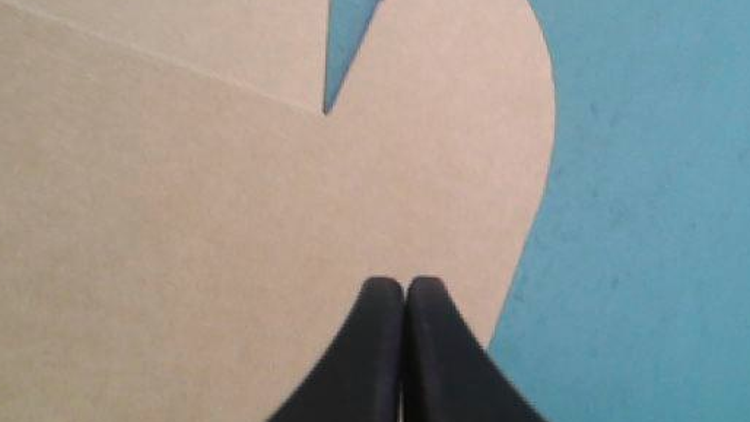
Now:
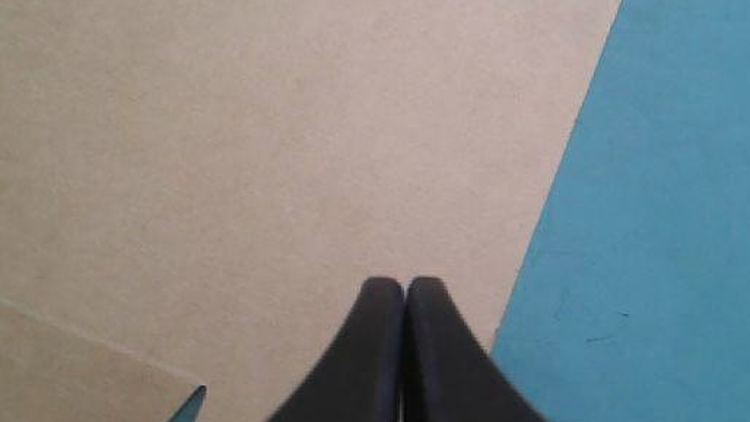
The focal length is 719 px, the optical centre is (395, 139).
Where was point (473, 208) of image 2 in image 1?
out of view
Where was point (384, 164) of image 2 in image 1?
out of view
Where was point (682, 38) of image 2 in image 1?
[539, 383]
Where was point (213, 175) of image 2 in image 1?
out of view
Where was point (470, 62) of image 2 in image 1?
hidden
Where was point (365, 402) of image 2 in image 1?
on the gripper
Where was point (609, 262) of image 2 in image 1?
out of view
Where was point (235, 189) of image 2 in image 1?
out of view
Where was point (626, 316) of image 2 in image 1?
out of view
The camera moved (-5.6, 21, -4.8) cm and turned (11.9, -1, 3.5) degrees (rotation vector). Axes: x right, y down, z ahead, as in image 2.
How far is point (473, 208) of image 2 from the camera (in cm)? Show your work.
In image 1: out of view, so can't triangulate
Depth by eye ≈ 30.6 cm
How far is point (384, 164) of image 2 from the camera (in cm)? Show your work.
In image 1: out of view, so can't triangulate
Depth by eye ≈ 30.8 cm
